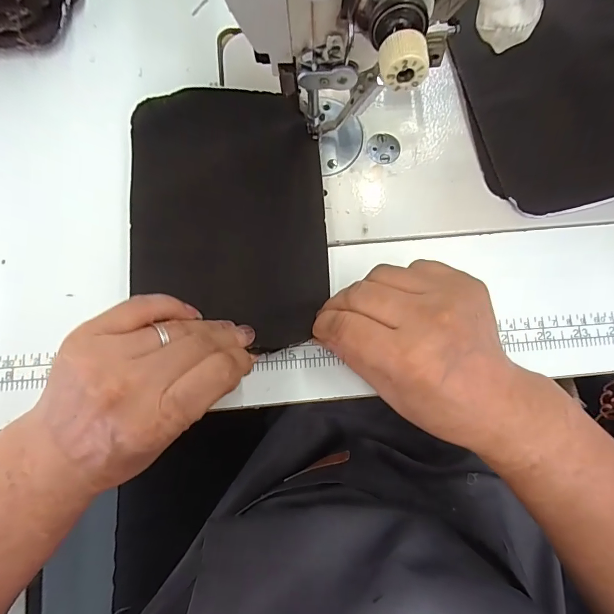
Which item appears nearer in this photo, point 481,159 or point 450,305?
point 450,305

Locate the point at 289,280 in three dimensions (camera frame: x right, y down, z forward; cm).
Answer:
(-1.1, -1.7, 27.3)

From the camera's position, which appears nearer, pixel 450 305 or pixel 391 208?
pixel 450 305

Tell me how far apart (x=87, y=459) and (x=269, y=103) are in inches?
10.26

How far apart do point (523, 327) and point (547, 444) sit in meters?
0.089

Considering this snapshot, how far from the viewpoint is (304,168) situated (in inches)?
11.66

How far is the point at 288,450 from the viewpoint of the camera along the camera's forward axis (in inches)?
16.31

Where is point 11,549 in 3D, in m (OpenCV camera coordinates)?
(-0.143, 0.119, 0.192)

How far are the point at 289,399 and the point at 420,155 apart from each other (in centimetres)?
20.2

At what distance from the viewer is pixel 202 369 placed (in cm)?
18.7

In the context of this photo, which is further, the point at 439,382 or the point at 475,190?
the point at 475,190

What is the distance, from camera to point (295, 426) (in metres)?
0.420

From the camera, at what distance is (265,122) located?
0.302m

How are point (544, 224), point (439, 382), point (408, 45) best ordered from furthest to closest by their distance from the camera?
point (544, 224), point (439, 382), point (408, 45)

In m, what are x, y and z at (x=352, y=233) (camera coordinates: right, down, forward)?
(0.033, -0.050, 0.282)

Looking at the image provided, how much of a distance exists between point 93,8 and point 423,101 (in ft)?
0.871

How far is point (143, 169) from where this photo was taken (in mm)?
294

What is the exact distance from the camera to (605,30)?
0.296 metres

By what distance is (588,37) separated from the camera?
294 millimetres

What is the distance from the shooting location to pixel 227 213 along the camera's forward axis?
0.932 feet

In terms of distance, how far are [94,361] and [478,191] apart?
0.268 m

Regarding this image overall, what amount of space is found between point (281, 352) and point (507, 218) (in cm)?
18.8

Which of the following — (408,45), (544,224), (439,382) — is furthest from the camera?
(544,224)
